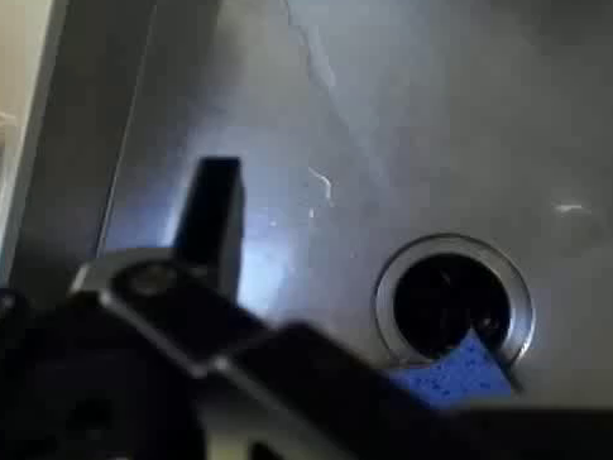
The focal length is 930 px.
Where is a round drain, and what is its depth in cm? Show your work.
Position in the image: (451, 290)
Edges: (376, 299), (530, 299)
Size in the image = 530 - 376 = 154 px
True size ≈ 11.5 cm
Distance = focal length * true size / size in the image = 930 * 11.5 / 154 = 69.4 cm
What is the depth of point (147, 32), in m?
0.709
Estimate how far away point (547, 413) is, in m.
0.093
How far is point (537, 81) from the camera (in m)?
0.659
